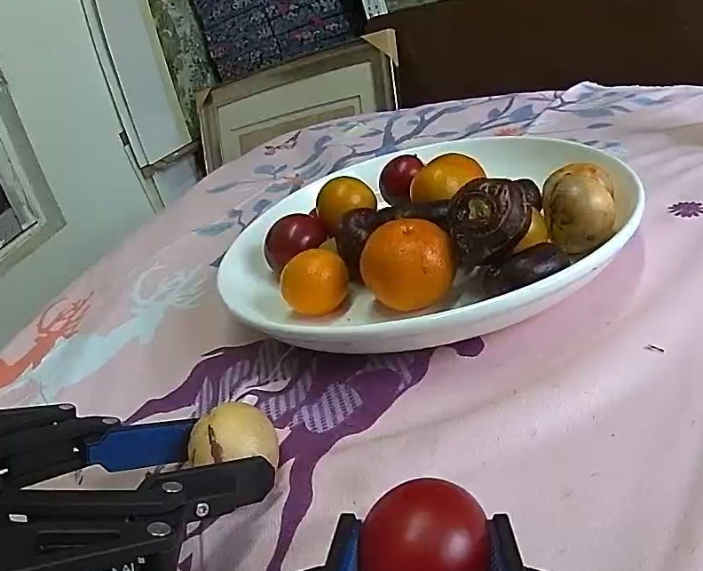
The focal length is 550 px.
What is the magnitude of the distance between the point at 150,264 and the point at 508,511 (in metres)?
0.408

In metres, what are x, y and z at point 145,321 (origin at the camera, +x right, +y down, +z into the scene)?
(-0.157, 0.022, 0.395)

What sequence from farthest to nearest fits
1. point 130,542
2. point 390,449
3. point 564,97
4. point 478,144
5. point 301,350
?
point 564,97, point 478,144, point 301,350, point 390,449, point 130,542

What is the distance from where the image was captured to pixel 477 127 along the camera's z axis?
0.569 meters

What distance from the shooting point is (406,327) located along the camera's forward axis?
0.707ft

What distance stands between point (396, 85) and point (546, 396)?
120.9 centimetres

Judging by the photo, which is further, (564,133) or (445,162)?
(564,133)

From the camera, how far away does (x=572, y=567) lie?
0.454 ft

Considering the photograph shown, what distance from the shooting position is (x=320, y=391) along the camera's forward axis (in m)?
0.255

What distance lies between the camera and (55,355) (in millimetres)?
401

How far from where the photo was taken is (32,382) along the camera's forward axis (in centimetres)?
37.7

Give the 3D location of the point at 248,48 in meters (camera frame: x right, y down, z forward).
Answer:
(-0.331, -0.744, 1.574)

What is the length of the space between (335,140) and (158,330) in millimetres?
383

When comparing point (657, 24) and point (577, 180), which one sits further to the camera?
point (657, 24)

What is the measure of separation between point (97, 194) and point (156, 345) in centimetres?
123.6

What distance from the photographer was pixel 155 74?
1.510 metres

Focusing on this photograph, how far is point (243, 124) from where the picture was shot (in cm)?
151.9
